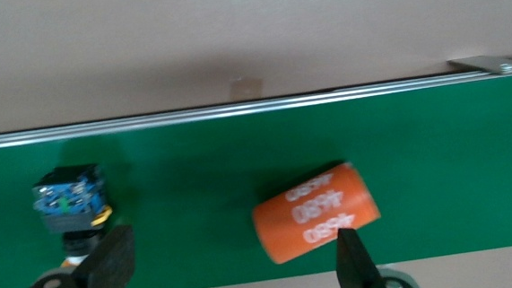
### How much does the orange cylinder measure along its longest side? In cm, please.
8.1 cm

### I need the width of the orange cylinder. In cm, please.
4.3 cm

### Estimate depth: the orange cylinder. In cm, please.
23.2 cm

